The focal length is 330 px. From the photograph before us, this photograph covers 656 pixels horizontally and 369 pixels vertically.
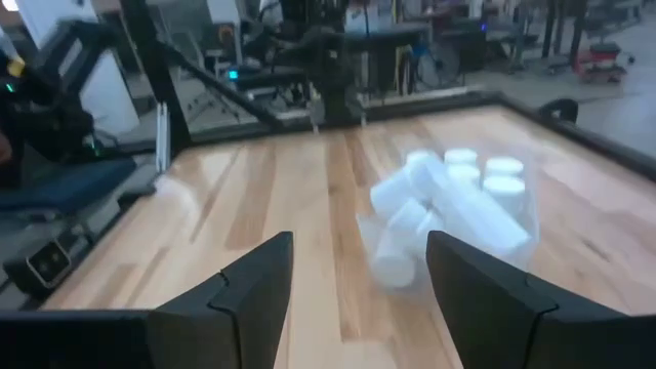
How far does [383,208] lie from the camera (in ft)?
1.06

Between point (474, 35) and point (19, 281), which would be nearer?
point (19, 281)

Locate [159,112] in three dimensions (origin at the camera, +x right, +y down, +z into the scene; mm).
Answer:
(-360, -157, 699)

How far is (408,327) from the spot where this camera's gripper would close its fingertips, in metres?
0.20

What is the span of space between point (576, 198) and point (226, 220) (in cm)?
44.9

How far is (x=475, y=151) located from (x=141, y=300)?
519 mm

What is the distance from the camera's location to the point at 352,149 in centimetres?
63.2

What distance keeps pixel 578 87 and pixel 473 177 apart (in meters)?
3.54

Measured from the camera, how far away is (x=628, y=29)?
3.13 m

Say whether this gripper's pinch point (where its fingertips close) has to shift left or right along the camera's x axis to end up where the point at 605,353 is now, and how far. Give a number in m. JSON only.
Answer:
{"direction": "right", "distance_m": 0.027}

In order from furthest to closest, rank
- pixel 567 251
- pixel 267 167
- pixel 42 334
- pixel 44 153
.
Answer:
pixel 44 153 > pixel 267 167 > pixel 567 251 > pixel 42 334

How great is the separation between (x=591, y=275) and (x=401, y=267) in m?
0.17

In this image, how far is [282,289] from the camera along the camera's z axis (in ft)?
0.29

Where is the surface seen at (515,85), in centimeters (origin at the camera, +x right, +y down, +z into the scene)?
(182.9, -99.7, 325.9)

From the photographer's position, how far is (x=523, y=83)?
3277mm

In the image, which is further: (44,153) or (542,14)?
(542,14)

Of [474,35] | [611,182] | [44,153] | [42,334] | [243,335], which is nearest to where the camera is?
[42,334]

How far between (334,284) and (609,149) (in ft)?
1.51

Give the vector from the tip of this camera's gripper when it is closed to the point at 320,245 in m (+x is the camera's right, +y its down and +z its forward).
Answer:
(-0.021, 0.050, 0.277)

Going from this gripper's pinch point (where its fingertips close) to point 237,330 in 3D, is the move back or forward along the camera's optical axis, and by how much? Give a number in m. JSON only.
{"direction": "back", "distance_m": 0.049}

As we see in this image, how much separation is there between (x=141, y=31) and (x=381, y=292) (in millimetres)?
666

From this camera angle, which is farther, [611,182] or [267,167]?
[267,167]

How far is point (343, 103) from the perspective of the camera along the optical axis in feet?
2.42

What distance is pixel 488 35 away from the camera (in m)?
3.29

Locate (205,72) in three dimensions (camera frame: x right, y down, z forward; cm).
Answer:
(-27.1, -25.0, 72.3)

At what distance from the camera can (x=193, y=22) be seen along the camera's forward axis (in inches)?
105.83

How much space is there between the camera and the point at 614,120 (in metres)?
2.46
